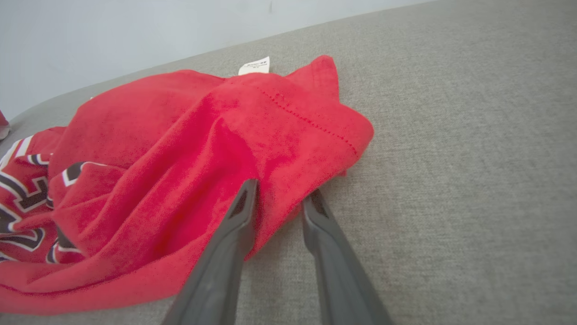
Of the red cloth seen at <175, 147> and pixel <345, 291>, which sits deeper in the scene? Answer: red cloth seen at <175, 147>
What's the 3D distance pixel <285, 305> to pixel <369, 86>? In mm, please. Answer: 152
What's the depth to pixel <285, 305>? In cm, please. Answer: 9.5
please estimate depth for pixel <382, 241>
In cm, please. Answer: 10.1
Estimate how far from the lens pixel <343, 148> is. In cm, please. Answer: 10.9
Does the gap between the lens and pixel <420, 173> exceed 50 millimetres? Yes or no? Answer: Yes.
